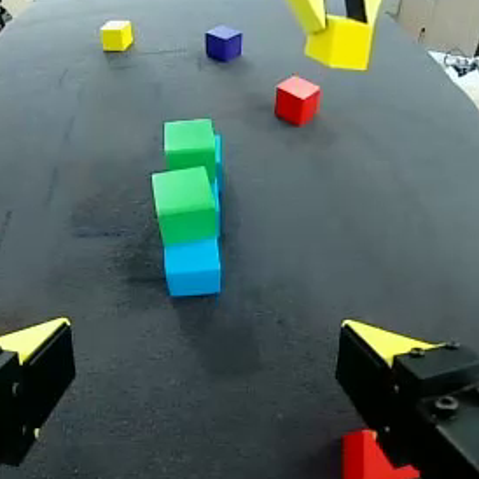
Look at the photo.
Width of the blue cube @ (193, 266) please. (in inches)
1.2 inches
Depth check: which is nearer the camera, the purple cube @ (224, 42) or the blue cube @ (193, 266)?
the blue cube
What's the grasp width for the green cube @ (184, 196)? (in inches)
1.2 inches
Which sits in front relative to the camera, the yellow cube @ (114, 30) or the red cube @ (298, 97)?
the red cube
